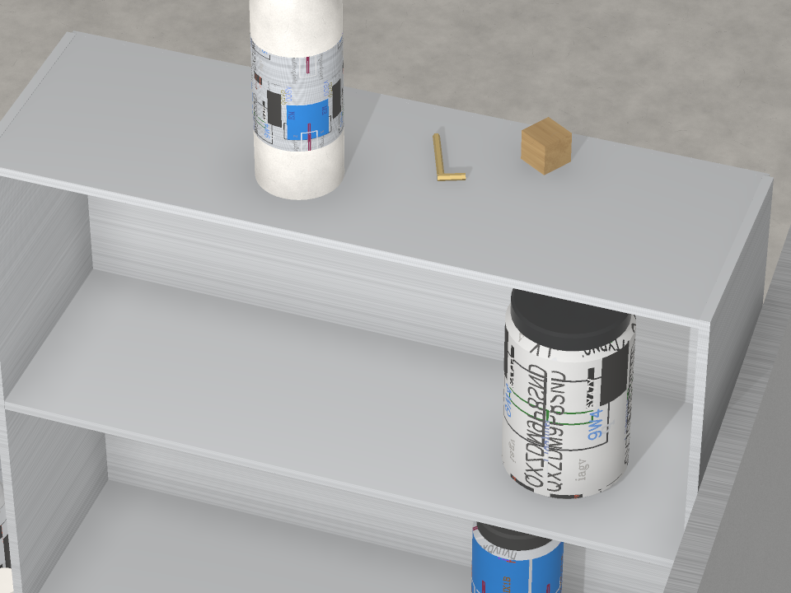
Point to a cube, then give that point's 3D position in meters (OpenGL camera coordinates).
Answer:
[546,146], at (0.100, 0.100, -2.278)

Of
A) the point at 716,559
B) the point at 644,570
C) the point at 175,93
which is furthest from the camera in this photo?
the point at 644,570

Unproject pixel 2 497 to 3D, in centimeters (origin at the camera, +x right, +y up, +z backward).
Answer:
(-32.0, -16.4, -279.9)

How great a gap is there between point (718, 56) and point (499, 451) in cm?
272.7

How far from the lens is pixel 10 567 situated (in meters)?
2.842

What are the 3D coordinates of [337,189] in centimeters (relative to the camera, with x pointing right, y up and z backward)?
(-3.9, 7.1, -228.1)

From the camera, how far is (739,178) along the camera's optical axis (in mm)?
2290

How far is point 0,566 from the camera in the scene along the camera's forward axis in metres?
2.828

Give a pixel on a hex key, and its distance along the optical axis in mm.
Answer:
[440, 163], 2296 mm

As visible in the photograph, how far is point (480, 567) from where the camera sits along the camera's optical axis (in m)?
2.501

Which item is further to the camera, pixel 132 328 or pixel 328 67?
pixel 132 328

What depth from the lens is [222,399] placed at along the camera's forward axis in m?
2.439

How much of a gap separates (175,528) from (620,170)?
0.541 meters

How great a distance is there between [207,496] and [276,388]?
0.784ft

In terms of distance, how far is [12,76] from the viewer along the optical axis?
16.456 ft

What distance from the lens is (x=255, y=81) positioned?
2231mm

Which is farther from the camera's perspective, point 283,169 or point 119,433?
point 119,433

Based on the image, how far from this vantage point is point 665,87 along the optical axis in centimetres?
499.3

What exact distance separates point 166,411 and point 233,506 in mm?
246
